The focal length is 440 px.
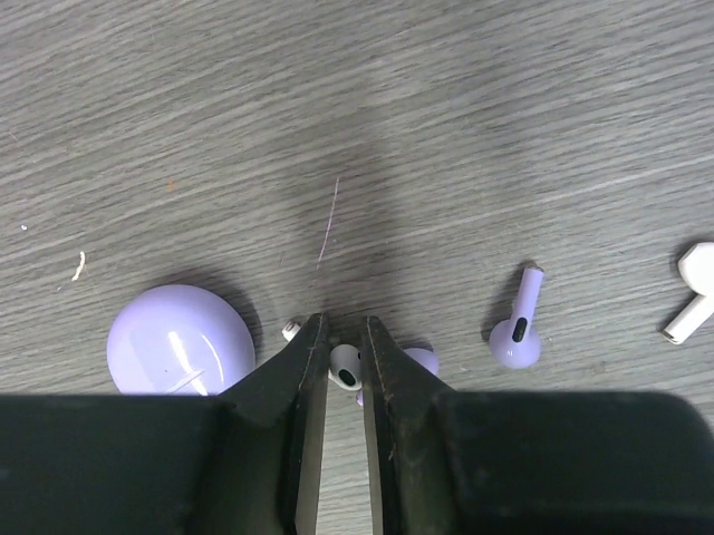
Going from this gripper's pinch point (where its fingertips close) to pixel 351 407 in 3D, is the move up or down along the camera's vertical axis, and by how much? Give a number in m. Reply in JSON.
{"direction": "down", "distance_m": 0.031}

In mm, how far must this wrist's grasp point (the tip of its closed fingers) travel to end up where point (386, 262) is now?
26

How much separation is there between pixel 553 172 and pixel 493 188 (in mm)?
18

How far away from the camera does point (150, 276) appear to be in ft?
0.505

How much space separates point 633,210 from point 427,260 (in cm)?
6.3

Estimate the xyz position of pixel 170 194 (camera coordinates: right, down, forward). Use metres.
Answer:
(-0.060, -0.026, 0.145)

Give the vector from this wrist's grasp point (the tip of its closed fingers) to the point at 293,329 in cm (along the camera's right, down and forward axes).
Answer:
(-1.8, 0.2, 0.2)

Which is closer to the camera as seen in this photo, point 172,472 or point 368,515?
point 172,472

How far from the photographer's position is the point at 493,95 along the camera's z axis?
0.127m

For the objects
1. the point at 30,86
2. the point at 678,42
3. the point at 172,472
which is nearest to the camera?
the point at 172,472

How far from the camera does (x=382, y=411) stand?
0.225ft

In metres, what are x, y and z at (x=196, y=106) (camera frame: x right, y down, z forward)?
(-0.048, -0.052, 0.136)

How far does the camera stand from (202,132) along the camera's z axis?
0.138 meters

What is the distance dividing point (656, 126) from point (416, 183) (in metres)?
0.070

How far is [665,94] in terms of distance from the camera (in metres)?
0.122

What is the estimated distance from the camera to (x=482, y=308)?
145 mm

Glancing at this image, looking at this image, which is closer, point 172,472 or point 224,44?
point 172,472

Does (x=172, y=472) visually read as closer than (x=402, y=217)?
Yes

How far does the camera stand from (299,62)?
13.0 cm

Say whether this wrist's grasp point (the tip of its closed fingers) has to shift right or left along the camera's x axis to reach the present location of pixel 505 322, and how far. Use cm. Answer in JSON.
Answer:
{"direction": "right", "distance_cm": 5.2}

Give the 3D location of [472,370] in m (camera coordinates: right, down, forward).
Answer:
(0.042, 0.034, 0.152)

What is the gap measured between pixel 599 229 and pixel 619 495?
4.88 inches

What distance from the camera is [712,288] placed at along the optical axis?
5.17 inches

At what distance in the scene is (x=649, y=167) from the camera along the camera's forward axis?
12.8 cm

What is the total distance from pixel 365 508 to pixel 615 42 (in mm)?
179

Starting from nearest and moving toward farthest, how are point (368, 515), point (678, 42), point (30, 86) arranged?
1. point (678, 42)
2. point (30, 86)
3. point (368, 515)

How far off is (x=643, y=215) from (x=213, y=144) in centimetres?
13.5
